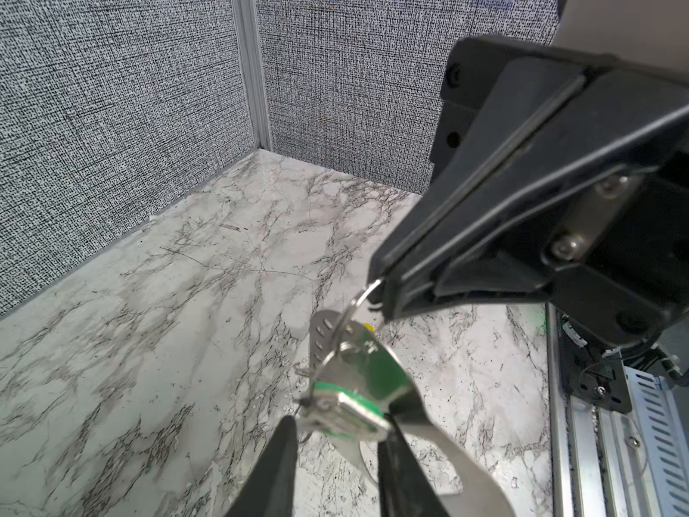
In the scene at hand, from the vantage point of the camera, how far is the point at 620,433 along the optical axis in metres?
0.338

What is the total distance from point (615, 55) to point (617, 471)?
405 mm

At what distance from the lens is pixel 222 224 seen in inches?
21.98

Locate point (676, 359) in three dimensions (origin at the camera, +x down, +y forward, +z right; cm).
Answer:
(12.9, 40.8, 45.5)

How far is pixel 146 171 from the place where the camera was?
563mm

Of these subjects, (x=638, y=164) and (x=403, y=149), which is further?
(x=403, y=149)

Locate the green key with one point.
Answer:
(345, 414)

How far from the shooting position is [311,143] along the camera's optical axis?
0.789 m

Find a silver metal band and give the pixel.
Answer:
[347,316]

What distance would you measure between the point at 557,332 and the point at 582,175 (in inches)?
17.71

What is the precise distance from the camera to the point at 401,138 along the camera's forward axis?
2.238ft

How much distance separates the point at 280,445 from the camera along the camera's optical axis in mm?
78

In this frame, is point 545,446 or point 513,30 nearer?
point 545,446

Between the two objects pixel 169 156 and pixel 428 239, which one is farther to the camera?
pixel 169 156

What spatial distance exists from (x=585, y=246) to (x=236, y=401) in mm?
355

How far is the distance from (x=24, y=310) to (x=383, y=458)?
1.889 feet

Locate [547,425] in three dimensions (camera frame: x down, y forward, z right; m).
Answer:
(0.183, 0.340, 0.236)

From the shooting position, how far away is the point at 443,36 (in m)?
0.546

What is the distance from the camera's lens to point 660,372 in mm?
400
